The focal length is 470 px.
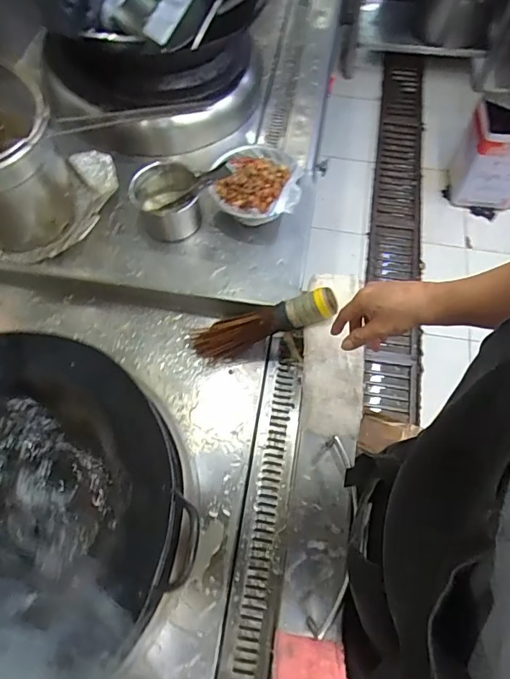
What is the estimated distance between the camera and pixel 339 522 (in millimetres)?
649

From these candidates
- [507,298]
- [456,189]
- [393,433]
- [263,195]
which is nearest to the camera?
[507,298]

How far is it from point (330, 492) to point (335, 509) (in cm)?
2.2

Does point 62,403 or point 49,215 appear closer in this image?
point 62,403

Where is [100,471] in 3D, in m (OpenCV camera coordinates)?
(-0.209, 0.177, 0.642)

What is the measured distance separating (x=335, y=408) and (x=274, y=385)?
0.161m

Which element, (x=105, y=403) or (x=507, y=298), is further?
(x=105, y=403)

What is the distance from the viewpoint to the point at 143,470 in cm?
63.1

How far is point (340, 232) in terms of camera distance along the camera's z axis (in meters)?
1.870

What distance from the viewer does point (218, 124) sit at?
1.102m

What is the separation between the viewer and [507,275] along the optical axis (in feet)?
1.648

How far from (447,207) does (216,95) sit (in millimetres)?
1290

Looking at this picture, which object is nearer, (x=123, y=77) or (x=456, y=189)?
(x=123, y=77)

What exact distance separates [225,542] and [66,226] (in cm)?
61.4

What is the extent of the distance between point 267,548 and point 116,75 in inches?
36.73

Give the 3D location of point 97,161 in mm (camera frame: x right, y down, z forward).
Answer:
(-298, -337, 881)

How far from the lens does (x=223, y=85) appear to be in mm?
1012

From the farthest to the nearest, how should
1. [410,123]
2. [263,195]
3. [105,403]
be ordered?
[410,123] > [263,195] > [105,403]

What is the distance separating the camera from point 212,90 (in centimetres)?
101.2

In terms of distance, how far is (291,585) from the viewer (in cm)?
62.3

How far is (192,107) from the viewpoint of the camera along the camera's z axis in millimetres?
1017

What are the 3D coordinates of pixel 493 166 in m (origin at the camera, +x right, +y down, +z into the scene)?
(0.935, -0.679, 1.796)

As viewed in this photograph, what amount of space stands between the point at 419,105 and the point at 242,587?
7.910ft
